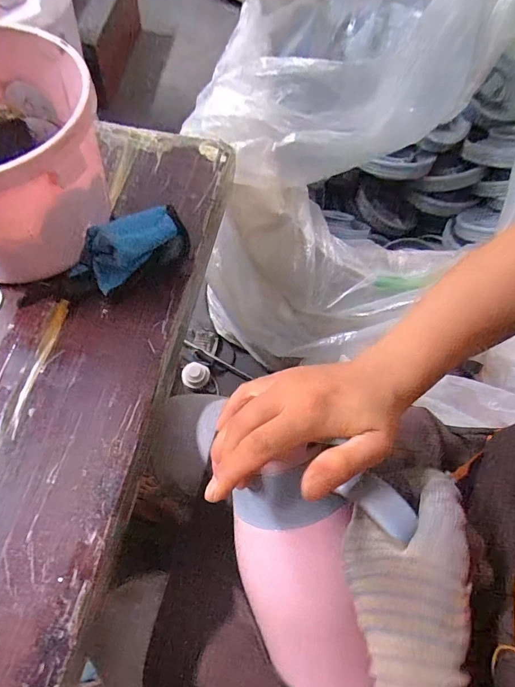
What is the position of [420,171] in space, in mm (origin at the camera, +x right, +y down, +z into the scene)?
(273, -272, 793)

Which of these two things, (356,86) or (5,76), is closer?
(5,76)

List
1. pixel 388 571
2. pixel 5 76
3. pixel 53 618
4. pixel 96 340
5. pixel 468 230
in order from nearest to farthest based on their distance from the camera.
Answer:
pixel 388 571 → pixel 53 618 → pixel 96 340 → pixel 5 76 → pixel 468 230

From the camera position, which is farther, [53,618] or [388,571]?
[53,618]

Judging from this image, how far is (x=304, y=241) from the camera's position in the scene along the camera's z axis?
661mm

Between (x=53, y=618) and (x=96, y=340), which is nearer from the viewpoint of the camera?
(x=53, y=618)

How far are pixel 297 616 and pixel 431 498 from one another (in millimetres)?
190

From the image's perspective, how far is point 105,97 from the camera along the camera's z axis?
2020mm

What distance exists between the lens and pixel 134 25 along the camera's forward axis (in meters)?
1.913

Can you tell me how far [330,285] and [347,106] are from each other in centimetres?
22.7

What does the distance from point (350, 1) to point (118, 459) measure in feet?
2.911

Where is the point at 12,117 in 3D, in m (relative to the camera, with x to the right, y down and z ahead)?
(-0.287, -0.246, 0.496)

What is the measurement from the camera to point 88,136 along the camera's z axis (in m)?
0.393

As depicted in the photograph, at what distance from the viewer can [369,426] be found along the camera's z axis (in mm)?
229

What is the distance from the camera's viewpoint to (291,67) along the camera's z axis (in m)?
0.609

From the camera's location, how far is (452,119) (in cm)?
78.5

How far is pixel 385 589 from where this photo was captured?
19.9 centimetres

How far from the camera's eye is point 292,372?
0.278 m

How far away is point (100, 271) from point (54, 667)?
37.0cm

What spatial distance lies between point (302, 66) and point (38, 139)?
346 millimetres

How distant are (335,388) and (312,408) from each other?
0.028 meters

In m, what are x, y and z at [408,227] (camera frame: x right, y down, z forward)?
(0.285, -0.201, 0.862)

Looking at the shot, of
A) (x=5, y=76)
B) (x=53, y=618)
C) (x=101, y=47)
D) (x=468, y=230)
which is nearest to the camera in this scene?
(x=53, y=618)
